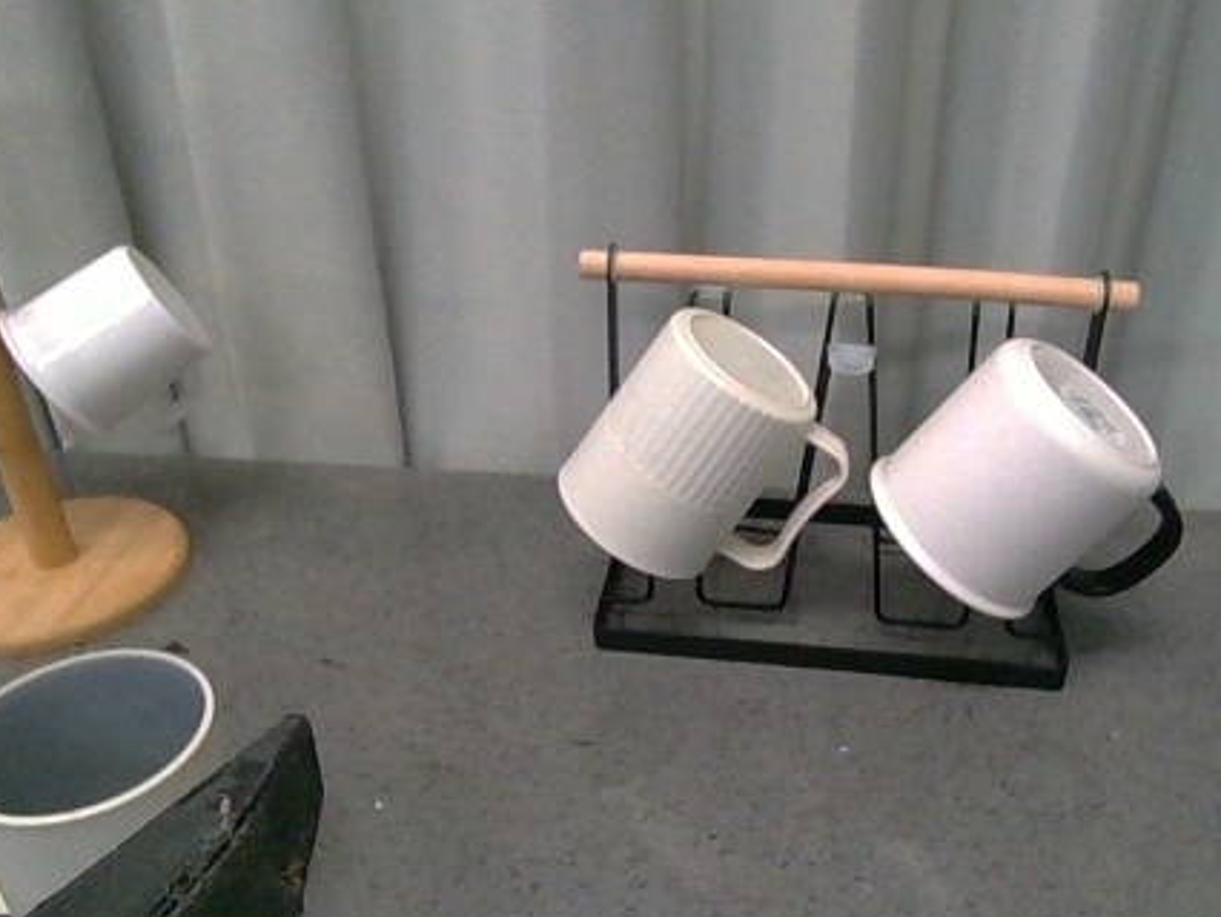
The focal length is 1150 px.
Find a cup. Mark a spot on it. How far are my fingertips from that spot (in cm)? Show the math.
Where the fingertips would meet: pixel (762, 745), depth ≈ 10.0 cm
Cup: pixel (712, 416), depth ≈ 46.9 cm
Ahead = object depth − fingertip depth = 46.9 − 10.0 = 36.9 cm
Right of the fingertips ≈ 0.8 cm
Down from the fingertips ≈ -5.2 cm
Straight-line distance = √(ahead² + right² + down²) = √(36.9² + 0.8² + (-5.2)²) = 37.3 cm
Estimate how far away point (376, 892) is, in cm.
43.1
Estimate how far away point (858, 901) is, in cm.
42.9
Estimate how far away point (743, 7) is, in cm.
57.7
